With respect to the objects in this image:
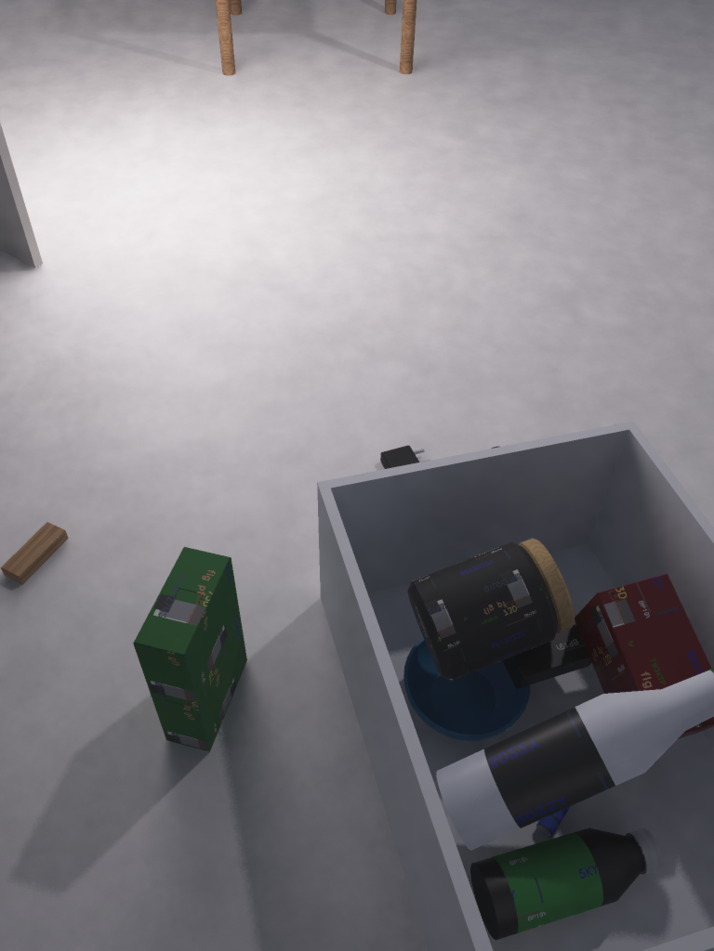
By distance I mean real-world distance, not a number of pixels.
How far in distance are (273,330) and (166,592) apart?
572 mm

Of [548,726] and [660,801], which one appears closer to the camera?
[548,726]

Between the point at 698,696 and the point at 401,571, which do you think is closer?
the point at 698,696

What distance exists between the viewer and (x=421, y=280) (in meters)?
1.206

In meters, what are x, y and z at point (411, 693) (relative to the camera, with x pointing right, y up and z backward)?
(0.048, -0.192, -0.713)

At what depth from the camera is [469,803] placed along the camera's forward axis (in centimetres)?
58.0

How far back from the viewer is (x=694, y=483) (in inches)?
36.59

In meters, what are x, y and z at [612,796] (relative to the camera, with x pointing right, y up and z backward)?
(0.213, -0.268, -0.677)

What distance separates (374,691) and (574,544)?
13.34 inches

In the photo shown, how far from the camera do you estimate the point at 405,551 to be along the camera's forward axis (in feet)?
2.560

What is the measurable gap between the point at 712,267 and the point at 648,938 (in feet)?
3.200

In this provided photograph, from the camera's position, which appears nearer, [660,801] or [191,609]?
[191,609]

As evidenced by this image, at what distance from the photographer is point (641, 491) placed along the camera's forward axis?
740 mm

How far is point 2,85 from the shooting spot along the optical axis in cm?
167.0

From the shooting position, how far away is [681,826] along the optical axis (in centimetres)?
66.1

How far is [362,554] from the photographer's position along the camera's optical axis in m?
0.765

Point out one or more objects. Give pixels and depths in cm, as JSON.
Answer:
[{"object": "box", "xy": [641, 639], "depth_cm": 63.4}, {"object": "bowl", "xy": [463, 698], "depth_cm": 73.2}]

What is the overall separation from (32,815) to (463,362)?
2.357 ft
